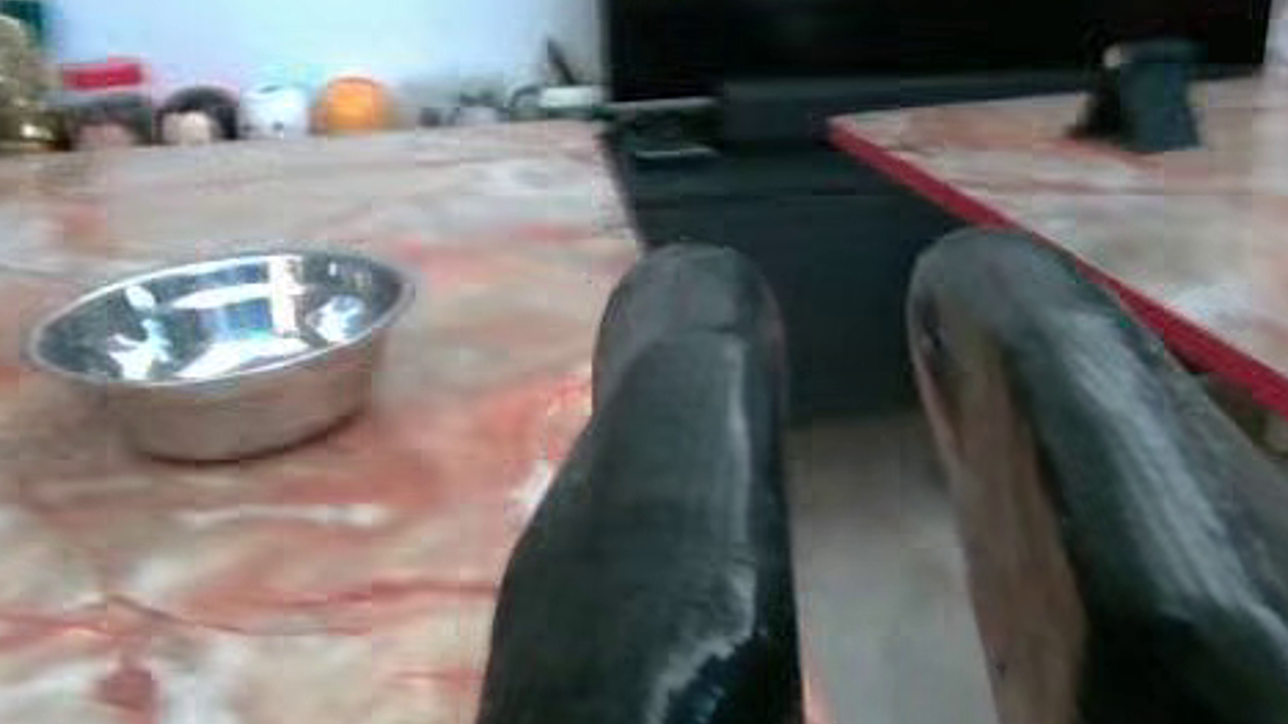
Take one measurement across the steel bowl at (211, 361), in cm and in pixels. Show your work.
Real size ≈ 10.8 cm
Edges: (77, 388), (390, 326)
Apparent size = sqrt((390 - 77)^2 + (388 - 326)^2) = 319 px
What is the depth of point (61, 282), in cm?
60.5
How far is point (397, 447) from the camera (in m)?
0.41
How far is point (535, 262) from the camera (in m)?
0.62
